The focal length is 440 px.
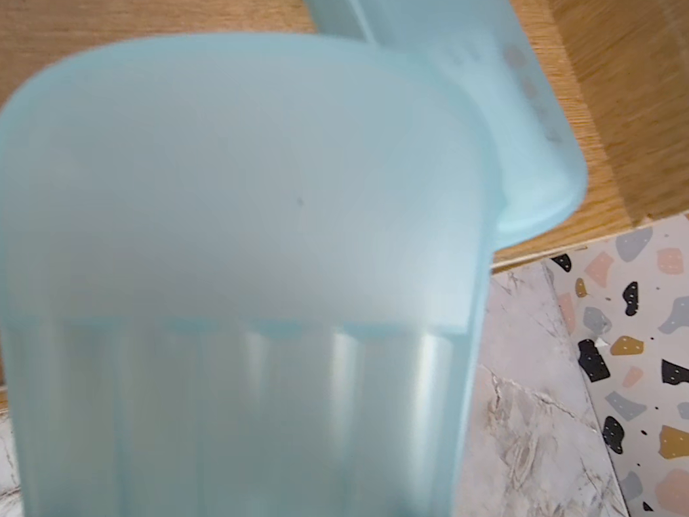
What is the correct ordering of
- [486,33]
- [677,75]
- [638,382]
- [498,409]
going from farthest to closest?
1. [638,382]
2. [498,409]
3. [677,75]
4. [486,33]

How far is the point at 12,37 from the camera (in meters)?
0.107

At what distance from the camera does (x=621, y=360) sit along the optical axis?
2.291ft

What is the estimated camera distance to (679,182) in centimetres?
20.4

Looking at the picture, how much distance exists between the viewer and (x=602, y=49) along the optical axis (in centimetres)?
21.4

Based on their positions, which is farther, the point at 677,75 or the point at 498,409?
the point at 498,409

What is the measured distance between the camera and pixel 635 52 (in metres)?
0.206

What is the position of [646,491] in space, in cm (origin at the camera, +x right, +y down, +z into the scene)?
(38.4, 29.2, 69.2)

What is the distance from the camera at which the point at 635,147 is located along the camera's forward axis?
0.694 ft

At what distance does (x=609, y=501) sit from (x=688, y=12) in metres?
0.613

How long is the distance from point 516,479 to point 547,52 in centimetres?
49.8

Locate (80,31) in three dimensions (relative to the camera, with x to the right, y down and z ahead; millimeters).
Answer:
(-77, -63, 118)

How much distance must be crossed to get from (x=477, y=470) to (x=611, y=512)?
0.675ft

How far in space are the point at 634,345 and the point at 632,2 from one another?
581 millimetres

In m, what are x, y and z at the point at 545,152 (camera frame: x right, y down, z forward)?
(0.063, -0.032, 0.170)

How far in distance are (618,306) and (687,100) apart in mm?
557

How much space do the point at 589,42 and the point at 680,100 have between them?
0.040 metres

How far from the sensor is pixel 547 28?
22.2cm

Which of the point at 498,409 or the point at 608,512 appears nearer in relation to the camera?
the point at 498,409

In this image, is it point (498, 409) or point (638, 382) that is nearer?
point (498, 409)

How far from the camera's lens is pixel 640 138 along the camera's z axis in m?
0.210

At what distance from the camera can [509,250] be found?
18.1cm

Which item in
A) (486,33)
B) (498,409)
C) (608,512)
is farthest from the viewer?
(608,512)
